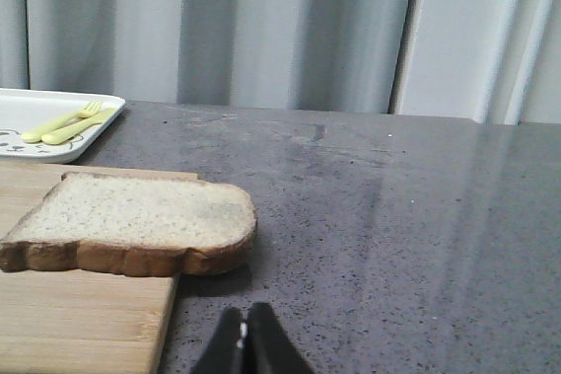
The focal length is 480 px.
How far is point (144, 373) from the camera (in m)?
0.206
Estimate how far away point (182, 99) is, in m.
0.759
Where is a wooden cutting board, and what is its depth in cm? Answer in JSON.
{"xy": [39, 321], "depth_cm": 22.9}
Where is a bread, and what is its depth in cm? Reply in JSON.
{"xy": [132, 224], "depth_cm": 28.7}
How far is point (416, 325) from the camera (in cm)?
27.0
